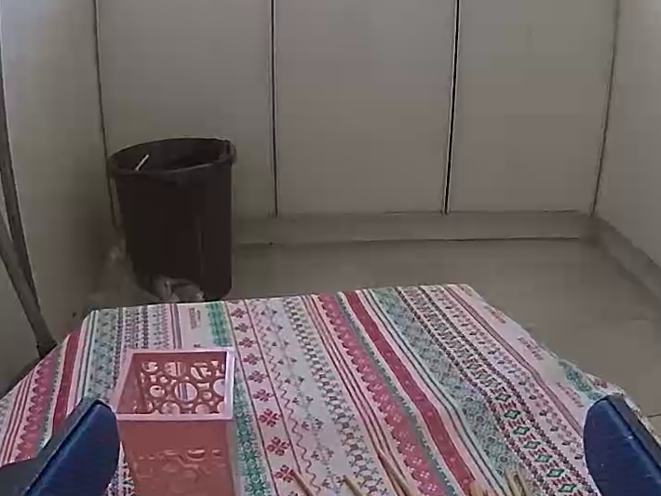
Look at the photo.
If a crop mistakenly cut the pink lattice holder near column 192, row 466 out of the photo, which half was removed, right or left?
Options: left | right
left

Turning the photo upside down by spinning it 180 degrees, on which side would the dark waste bin near column 170, row 185 appear, right or left?
Options: left | right
right

Is the pink lattice holder near column 192, row 466 neither left of the centre nor in the exact middle of the photo?
Options: no | yes
no

To move the dark waste bin near column 170, row 185 to the centre of the picture, should it be slid left or right?
Options: left | right
right

